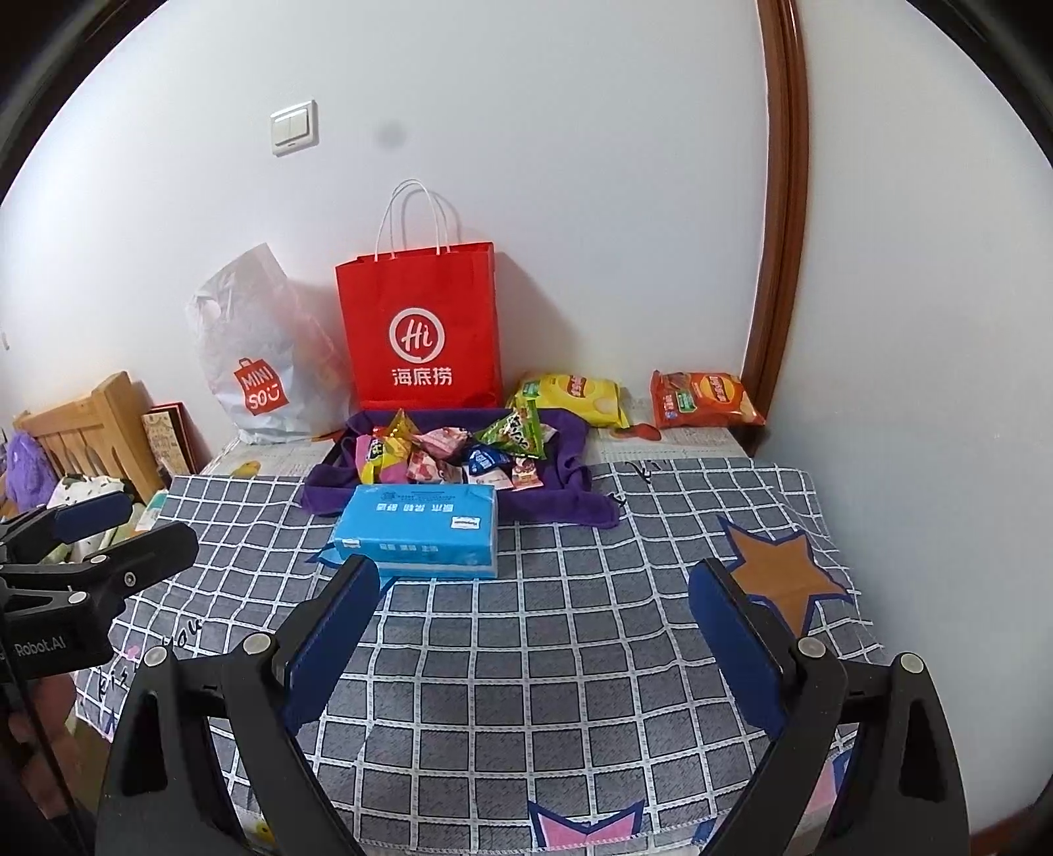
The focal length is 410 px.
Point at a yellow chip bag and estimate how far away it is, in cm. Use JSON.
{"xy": [586, 396], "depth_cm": 63.6}
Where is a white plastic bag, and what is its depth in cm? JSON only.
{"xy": [276, 373], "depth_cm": 52.6}
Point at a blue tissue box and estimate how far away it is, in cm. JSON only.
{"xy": [418, 530], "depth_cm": 35.8}
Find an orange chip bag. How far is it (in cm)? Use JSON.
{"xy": [703, 400], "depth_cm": 63.5}
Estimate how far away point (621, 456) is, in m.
0.56
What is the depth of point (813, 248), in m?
0.47
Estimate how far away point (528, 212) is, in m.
0.54
